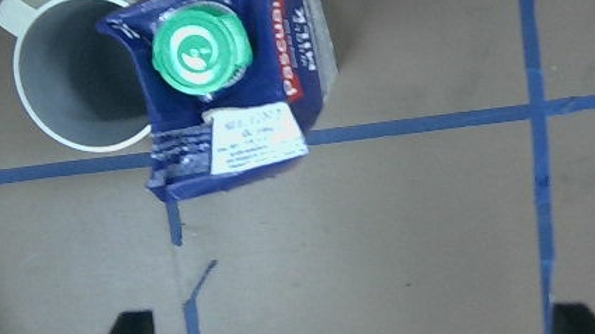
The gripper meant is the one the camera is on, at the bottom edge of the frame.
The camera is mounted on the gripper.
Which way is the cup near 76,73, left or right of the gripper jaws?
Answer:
Left.
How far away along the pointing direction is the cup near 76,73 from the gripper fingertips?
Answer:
9.1 in.
